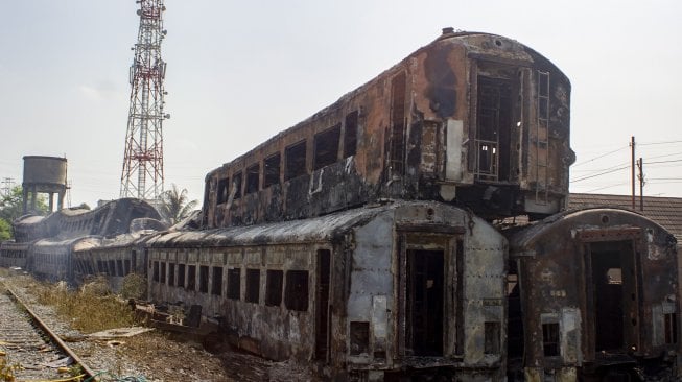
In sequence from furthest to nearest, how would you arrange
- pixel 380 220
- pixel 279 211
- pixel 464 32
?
pixel 279 211
pixel 464 32
pixel 380 220

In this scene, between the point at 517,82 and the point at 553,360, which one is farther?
the point at 517,82

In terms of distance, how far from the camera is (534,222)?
10.6 meters

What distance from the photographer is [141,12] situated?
4309 cm

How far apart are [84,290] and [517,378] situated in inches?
697

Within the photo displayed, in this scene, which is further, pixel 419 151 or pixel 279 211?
pixel 279 211

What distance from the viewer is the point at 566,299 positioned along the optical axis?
9734 millimetres

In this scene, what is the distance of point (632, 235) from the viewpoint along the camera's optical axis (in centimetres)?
1002

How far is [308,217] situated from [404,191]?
389cm

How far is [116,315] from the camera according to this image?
16.8 meters

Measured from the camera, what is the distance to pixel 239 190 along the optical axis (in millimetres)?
20031

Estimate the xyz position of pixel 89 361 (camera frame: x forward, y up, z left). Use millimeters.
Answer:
(10883, -3006, 4430)

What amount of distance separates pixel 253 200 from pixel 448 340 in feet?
32.7

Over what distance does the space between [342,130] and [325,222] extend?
318 cm

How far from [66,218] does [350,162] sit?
3916cm

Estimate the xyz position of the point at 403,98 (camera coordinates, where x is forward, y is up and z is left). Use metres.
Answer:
(11.06, 1.65, -1.12)

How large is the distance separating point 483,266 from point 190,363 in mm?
5574

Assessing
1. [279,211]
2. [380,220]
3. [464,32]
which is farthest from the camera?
[279,211]

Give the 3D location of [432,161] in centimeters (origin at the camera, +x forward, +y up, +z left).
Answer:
(1043, 50, -155)

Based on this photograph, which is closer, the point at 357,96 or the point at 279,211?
the point at 357,96

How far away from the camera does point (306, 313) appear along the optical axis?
10195 millimetres

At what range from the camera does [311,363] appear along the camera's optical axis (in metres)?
9.74

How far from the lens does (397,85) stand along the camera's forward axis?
11.2 m
